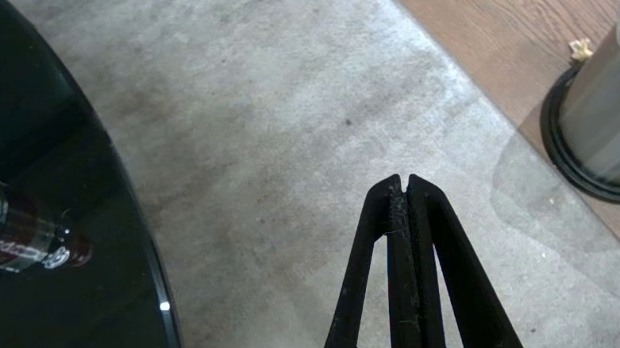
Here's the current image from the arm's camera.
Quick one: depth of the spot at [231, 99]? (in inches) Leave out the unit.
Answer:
32.7
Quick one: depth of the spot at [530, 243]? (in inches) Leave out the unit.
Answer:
27.5
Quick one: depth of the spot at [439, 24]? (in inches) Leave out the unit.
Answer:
32.9
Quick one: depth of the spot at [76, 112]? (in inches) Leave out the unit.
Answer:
13.0
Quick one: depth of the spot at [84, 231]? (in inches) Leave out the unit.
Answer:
11.9
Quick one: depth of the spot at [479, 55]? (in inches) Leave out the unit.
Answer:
31.8
